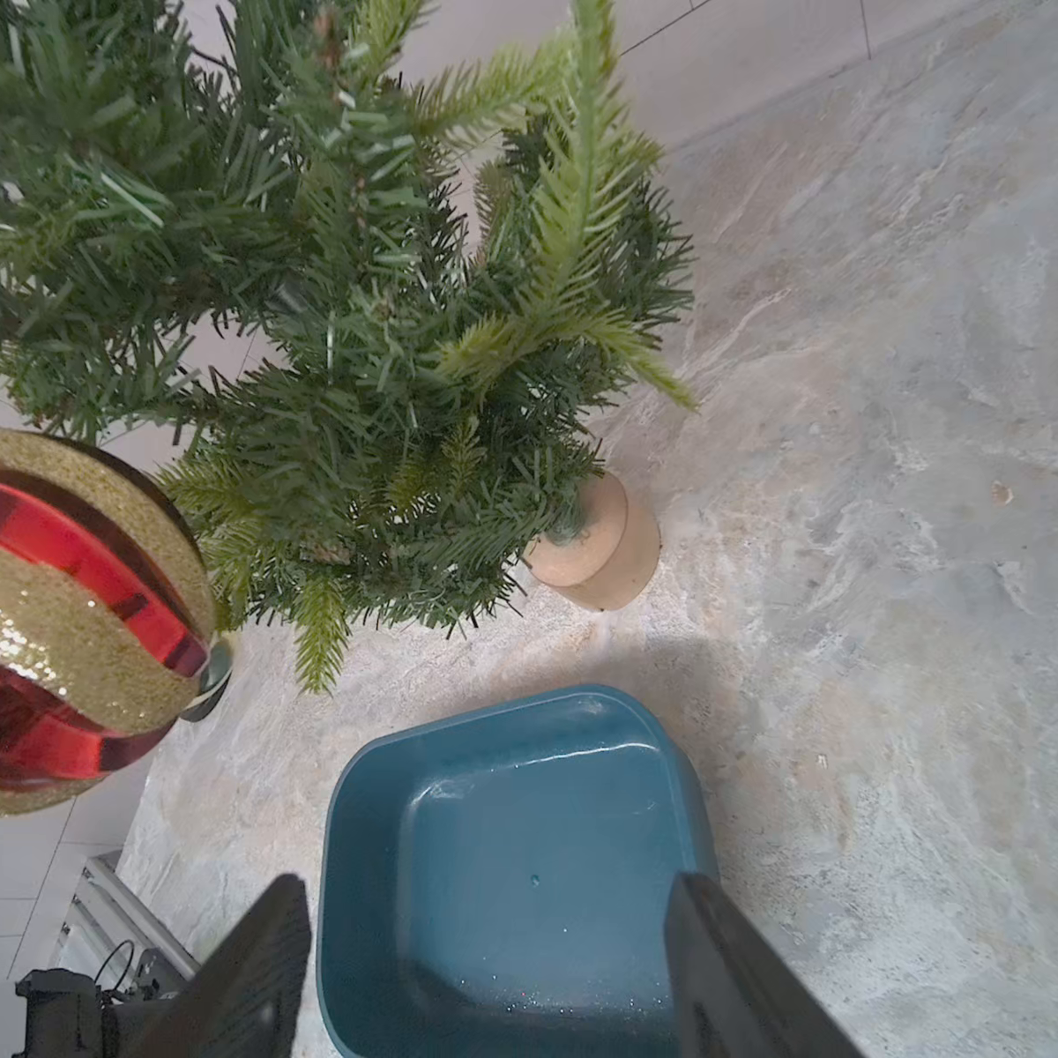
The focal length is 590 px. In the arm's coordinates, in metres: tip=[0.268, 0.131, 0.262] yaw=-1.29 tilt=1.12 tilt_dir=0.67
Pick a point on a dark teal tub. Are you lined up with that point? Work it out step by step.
Dark teal tub: at (520, 824)
Going straight down, the gripper lands at: (832, 917)
Error right in the picture ≈ -0.169 m
Error up in the picture ≈ 0.049 m
Picture right, in the arm's axes = (cos(yaw), sin(yaw)) = (cos(-1.29), sin(-1.29)) = (0.277, -0.961)
Picture up, in the arm's axes = (-sin(yaw), cos(yaw)) = (0.961, 0.277)
Move = error right × picture right + error up × picture up = -0.169 × (0.277, -0.961) + 0.049 × (0.961, 0.277) = (0.000, 0.176) m
Target = tip + move = (0.268, 0.131) + (0.000, 0.176) = (0.268, 0.307) m
Distance to move = √(0.000² + 0.176²) = 0.176 m
Lined up (within 0.02 m)? 0.176 ≥ 0.02, so no
